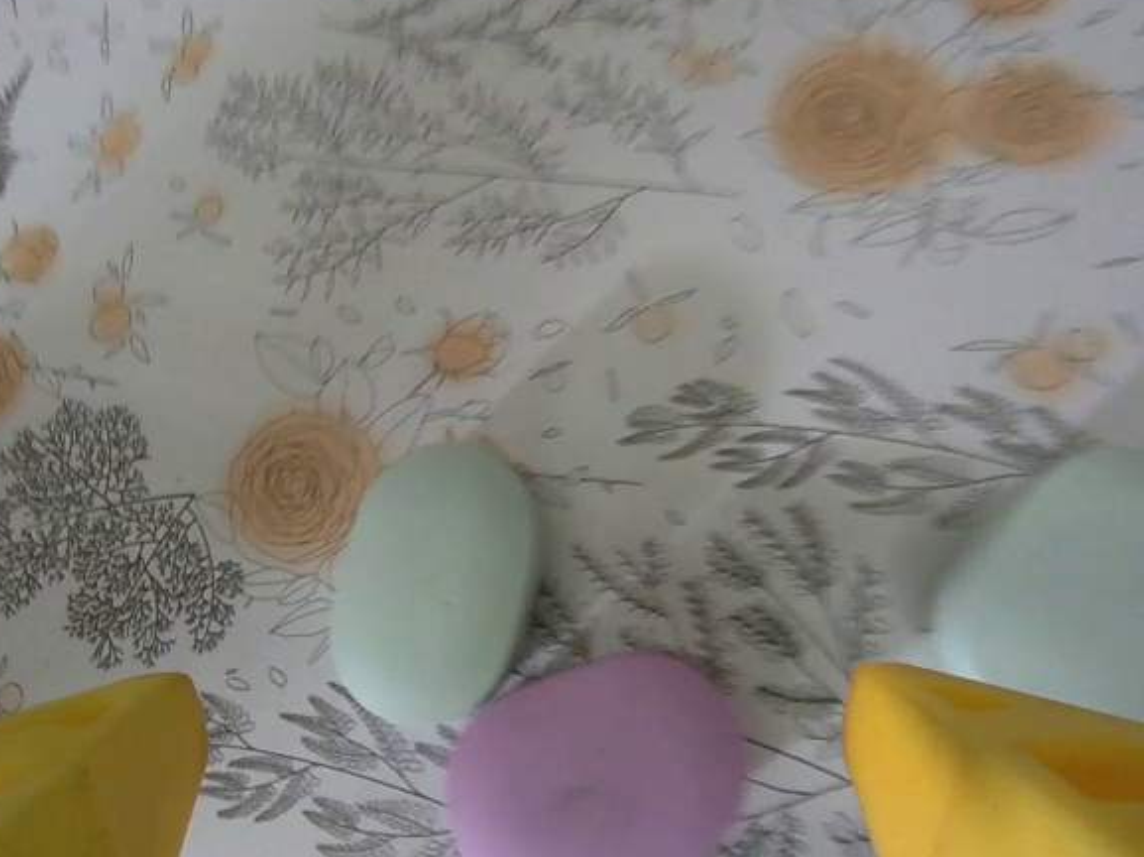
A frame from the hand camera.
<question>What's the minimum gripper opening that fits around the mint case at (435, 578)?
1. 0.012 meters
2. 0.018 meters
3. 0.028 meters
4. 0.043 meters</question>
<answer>4</answer>
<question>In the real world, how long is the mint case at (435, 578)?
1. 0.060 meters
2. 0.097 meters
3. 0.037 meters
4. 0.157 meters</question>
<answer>1</answer>
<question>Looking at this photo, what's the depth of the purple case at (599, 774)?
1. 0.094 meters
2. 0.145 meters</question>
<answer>2</answer>
